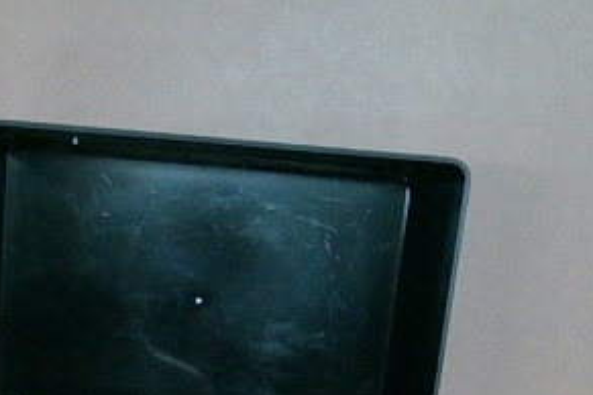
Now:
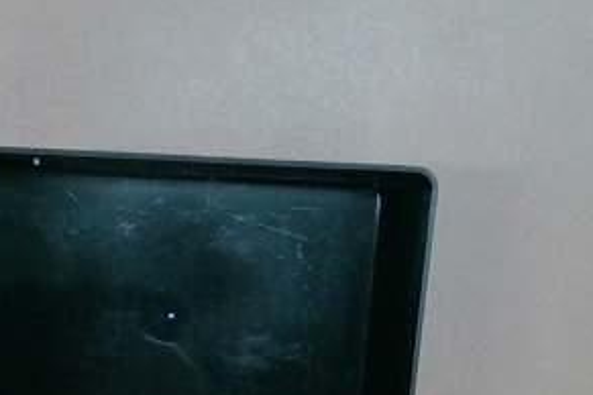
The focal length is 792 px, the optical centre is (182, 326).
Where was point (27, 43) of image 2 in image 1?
[69, 27]
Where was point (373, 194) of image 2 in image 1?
[403, 188]
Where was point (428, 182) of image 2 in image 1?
[461, 173]
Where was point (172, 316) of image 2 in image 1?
[199, 301]
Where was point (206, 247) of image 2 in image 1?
[236, 234]
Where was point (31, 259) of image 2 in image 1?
[63, 240]
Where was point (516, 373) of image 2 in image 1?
[536, 370]
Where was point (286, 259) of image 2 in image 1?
[314, 249]
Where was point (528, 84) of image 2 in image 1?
[559, 84]
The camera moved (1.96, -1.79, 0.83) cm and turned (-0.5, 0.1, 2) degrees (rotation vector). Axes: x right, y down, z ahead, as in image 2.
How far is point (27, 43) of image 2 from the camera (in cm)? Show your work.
In image 1: (69, 27)
Lens distortion: small
Corrected for the turn = (69, 27) rotated by (0.5, -0.1, -2) degrees = (57, 23)
Parallax in x = 57 - 27 = 30 px
Pixels from centre = 57 - 182 = -125 px
Depth = (focal length * move right - pixels from centre * move ahead) / parallax = (792 * 1.96 - (-125) * 0.83) / 30 = (1552.32 - (-103.75)) / 30 = 1656.07 / 30 = 55.2 cm
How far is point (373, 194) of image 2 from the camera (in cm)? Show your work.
In image 1: (403, 188)
Lens distortion: small
Corrected for the turn = (403, 188) rotated by (0.5, -0.1, -2) degrees = (397, 173)
Parallax in x = 397 - 373 = 24 px
Pixels from centre = 397 - 182 = 215 px
Depth = (focal length * move right - pixels from centre * move ahead) / parallax = (792 * 1.96 - 215 * 0.83) / 24 = (1552.32 - 178.45) / 24 = 1373.87 / 24 = 57.2 cm
